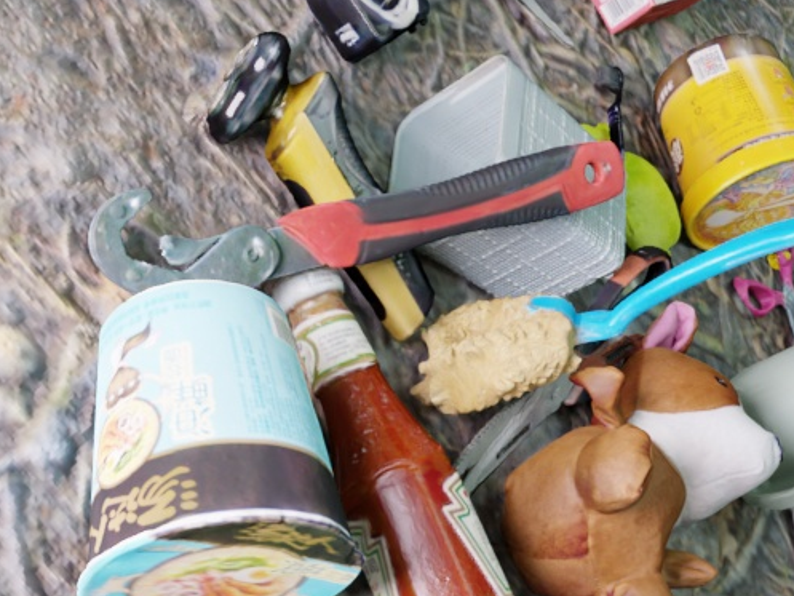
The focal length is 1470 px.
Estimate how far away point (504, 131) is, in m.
0.775
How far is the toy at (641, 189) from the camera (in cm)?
95.6
